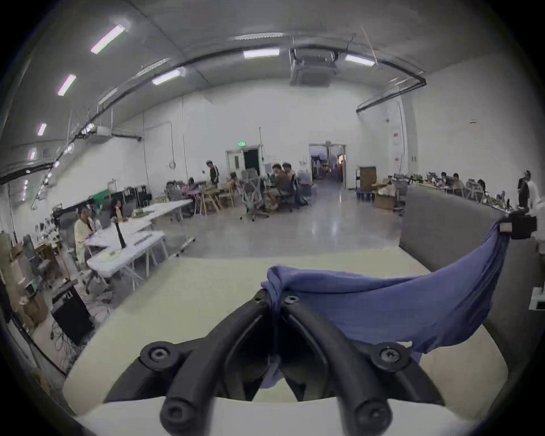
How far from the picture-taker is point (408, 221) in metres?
0.959

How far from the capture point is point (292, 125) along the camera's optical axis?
19.627ft

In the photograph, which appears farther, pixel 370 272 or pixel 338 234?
pixel 338 234

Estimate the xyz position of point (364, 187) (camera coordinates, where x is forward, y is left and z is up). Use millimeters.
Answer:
(4747, -3035, 1031)

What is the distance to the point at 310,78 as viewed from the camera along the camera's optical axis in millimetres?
2777

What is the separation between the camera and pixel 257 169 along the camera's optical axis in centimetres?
655.7

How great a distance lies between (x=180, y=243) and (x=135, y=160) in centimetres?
734.8

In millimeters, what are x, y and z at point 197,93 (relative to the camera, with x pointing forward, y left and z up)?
(5352, 3385, 5657)

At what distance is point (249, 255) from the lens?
2.280 meters

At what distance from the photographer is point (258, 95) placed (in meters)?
5.536

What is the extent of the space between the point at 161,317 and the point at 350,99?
8706 mm

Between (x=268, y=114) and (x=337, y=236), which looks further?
(x=268, y=114)

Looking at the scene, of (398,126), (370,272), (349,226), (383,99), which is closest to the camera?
(370,272)

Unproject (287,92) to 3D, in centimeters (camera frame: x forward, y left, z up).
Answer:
(549.2, -61.5, 537.8)

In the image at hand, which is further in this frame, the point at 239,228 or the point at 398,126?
the point at 398,126

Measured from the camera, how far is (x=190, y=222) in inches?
157.97

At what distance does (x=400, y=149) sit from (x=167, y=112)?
10862mm

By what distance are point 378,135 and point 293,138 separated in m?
4.198

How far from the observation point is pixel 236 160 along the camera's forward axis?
6421mm

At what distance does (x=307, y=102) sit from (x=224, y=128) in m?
3.679

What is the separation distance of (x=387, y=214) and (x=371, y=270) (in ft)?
11.526

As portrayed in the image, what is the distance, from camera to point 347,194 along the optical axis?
6081 millimetres

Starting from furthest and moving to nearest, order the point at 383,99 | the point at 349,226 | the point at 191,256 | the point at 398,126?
the point at 398,126
the point at 383,99
the point at 349,226
the point at 191,256
